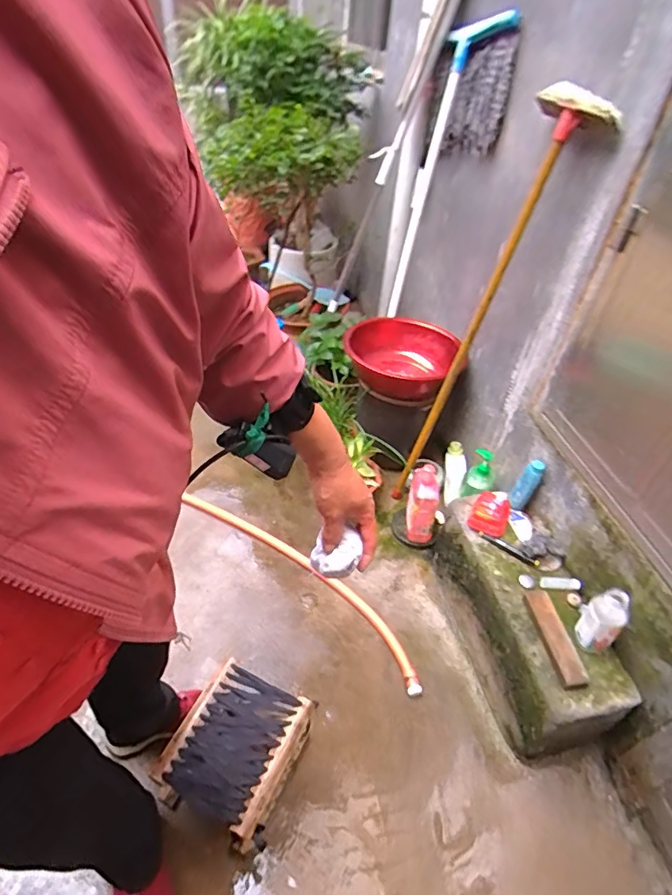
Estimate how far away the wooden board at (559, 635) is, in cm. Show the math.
Endpoints: (533, 589), (578, 688)
Actual size ≈ 24.9 cm
Size in the image = sqrt((578 - 533)^2 + (688 - 589)^2) = 109 px
Focal length ≈ 510 px
Depth = focal length * actual size / size in the image = 510 * 24.9 / 109 = 116.5 cm
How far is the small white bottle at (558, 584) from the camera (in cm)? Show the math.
Endpoints: (539, 582), (582, 585)
Actual size ≈ 10.8 cm
Size in the image = sqrt((582 - 539)^2 + (585 - 582)^2) = 43 px
Depth = focal length * actual size / size in the image = 510 * 10.8 / 43 = 128.1 cm
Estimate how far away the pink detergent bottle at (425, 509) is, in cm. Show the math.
Endpoints: (429, 463), (416, 544)
Actual size ≈ 26.1 cm
Size in the image = sqrt((429 - 416)^2 + (544 - 463)^2) = 82 px
Depth = focal length * actual size / size in the image = 510 * 26.1 / 82 = 162.3 cm
